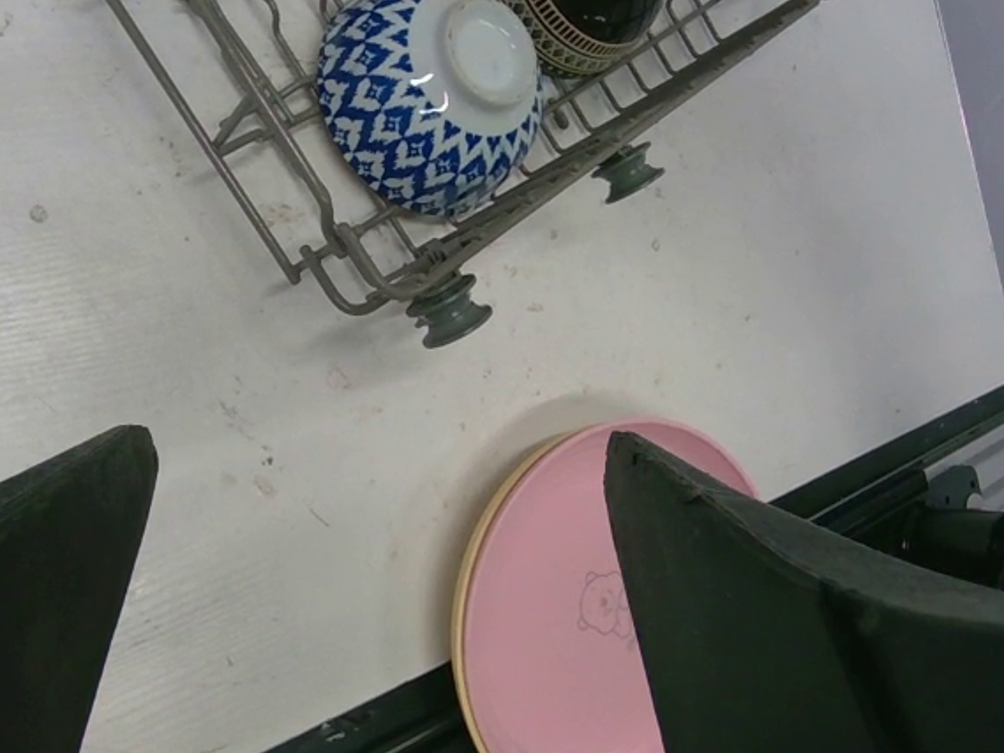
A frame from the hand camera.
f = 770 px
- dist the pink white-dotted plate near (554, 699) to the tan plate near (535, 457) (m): 0.124
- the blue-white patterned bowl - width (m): 0.104
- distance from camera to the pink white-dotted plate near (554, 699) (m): 0.380
